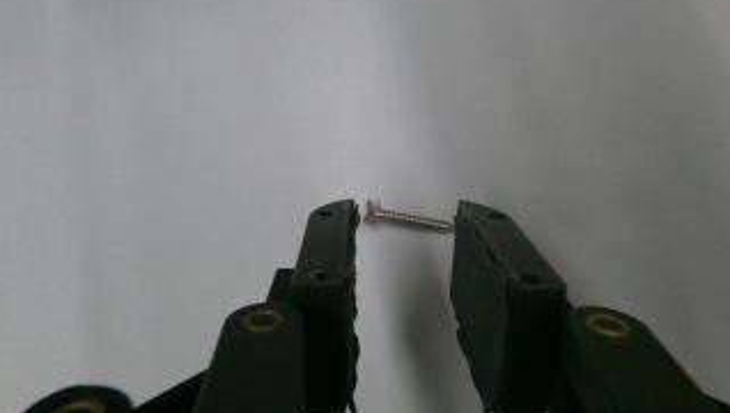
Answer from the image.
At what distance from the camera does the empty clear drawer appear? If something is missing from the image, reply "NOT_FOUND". NOT_FOUND
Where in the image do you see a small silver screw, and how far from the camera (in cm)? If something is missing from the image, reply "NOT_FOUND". (409,216), 13.2 centimetres
